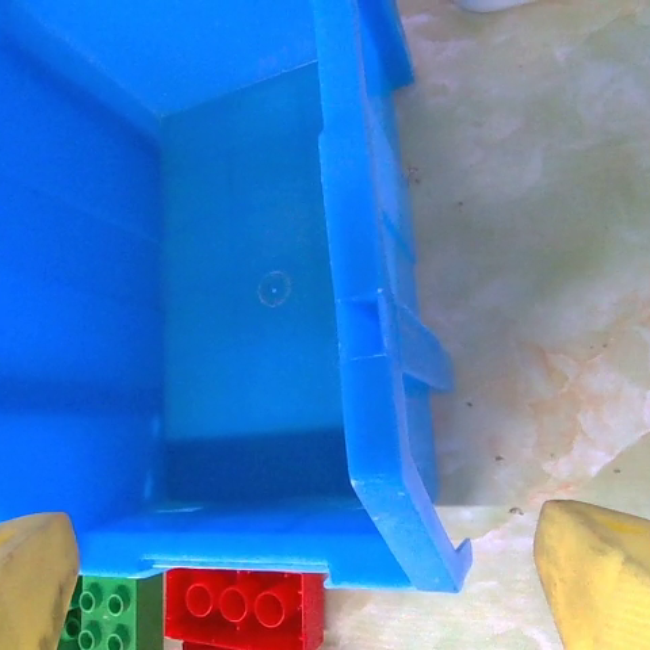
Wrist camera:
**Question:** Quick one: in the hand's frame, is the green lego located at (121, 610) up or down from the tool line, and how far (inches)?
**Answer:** Down by 5.3 inches.

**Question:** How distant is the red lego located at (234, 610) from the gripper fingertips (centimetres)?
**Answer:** About 14.1 centimetres.

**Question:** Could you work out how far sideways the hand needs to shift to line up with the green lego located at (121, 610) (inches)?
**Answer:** Left by 3.0 inches.

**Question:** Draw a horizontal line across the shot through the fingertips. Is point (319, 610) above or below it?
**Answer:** Below.

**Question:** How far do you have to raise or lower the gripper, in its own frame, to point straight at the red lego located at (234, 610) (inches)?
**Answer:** Down by 4.6 inches.

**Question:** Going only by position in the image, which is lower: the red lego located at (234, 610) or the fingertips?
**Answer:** The red lego located at (234, 610).

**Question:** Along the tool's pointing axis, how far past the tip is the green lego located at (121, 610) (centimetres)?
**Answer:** About 8.5 centimetres.

